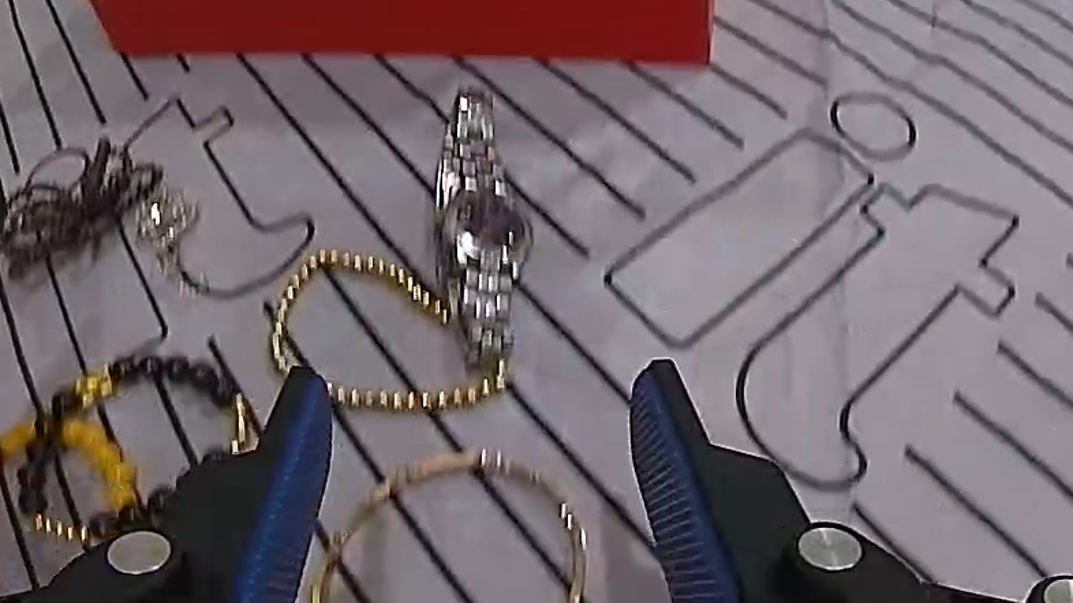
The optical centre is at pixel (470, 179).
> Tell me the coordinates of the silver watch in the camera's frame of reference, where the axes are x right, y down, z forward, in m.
(0.002, 0.013, 0.218)
